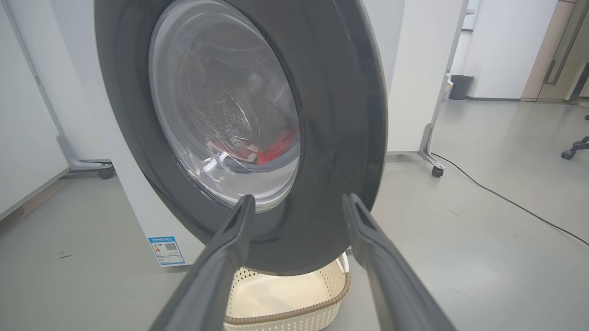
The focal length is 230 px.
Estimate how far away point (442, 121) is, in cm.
182.8
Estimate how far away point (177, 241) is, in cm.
54.6
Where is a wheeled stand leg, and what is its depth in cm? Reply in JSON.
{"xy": [438, 168], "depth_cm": 102.7}
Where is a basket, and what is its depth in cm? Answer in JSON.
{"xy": [283, 304], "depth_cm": 51.1}
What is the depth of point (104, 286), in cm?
53.3
